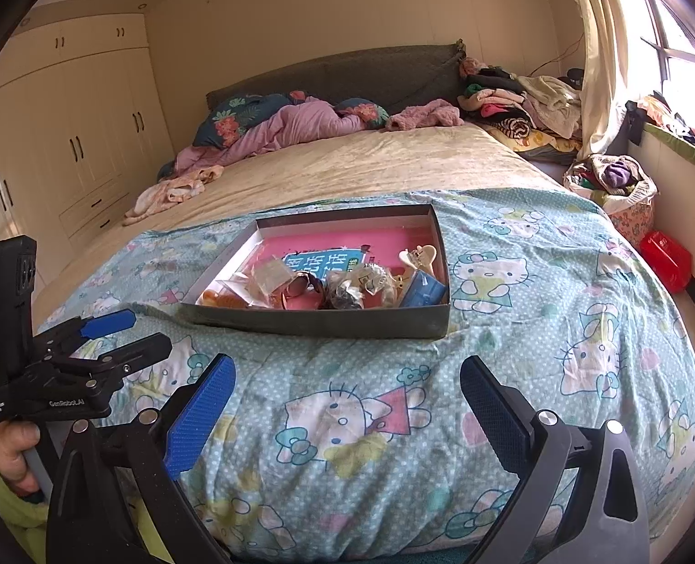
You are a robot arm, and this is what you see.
Input: In this picture, how far from the camera is pixel (421, 465)?
A) 161 millimeters
B) 96 millimeters
C) 57 millimeters
D) 34 millimeters
Output: A
Input: Which is closer to the camera if you compare pixel (532, 137) and pixel (322, 265)?
A) pixel (322, 265)
B) pixel (532, 137)
Output: A
Input: Depth-wise, pixel (298, 232) or pixel (206, 121): which comes first?
A) pixel (298, 232)
B) pixel (206, 121)
Output: A
Input: Tell me: pixel (498, 299) or pixel (373, 440), which is nearer the camera?
A) pixel (373, 440)
B) pixel (498, 299)
Output: A
Input: how far is it pixel (373, 440) to pixel (322, 265)
A) 239 millimeters
B) 444 millimeters
Output: A
Input: Between pixel (298, 232) and pixel (498, 299), what's the distance?
A) 330 millimeters
B) 205 millimeters
C) 127 millimeters
Output: A
Input: How far is pixel (532, 137) to pixel (206, 121)?
A) 2752 millimeters
B) 4054 millimeters
C) 1868 millimeters
Output: C
